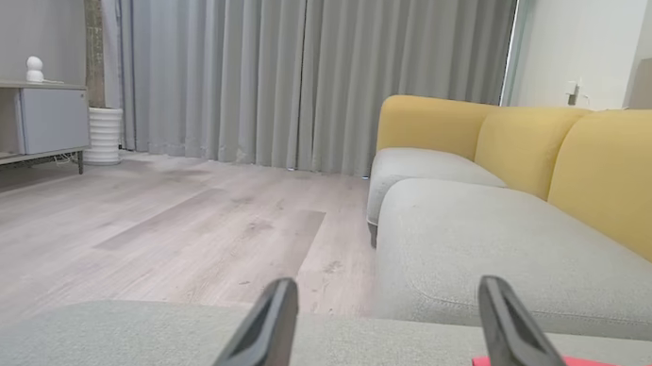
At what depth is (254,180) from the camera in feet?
10.343

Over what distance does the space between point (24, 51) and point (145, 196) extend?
3.796 ft

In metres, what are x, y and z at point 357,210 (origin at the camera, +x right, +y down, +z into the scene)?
(0.176, 0.156, 2.584)

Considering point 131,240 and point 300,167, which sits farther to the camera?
point 300,167

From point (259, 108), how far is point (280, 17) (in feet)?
2.213

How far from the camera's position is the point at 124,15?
3.781 metres

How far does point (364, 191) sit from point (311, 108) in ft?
3.155

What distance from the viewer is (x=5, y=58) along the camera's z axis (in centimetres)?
269.7

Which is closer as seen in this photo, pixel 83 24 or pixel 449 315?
pixel 449 315

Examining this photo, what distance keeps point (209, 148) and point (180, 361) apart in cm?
358.6

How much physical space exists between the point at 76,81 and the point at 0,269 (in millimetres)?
2175

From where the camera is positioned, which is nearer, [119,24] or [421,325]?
[421,325]

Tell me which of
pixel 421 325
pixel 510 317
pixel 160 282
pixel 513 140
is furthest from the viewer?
pixel 513 140

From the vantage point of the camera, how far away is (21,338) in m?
0.421

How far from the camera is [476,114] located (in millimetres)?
2754

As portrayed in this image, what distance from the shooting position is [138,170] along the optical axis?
3158 mm

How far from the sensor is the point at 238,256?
1712 mm

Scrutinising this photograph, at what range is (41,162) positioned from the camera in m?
3.070

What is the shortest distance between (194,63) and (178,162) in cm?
79.0

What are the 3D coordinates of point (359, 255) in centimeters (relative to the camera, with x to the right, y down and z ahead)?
(13.0, 28.5, 180.7)

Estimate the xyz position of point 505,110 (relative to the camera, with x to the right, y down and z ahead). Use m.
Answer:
(0.966, -0.392, 2.468)

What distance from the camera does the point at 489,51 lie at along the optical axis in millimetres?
3548

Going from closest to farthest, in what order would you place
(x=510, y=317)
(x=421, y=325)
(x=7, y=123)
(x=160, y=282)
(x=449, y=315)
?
(x=510, y=317)
(x=421, y=325)
(x=449, y=315)
(x=160, y=282)
(x=7, y=123)
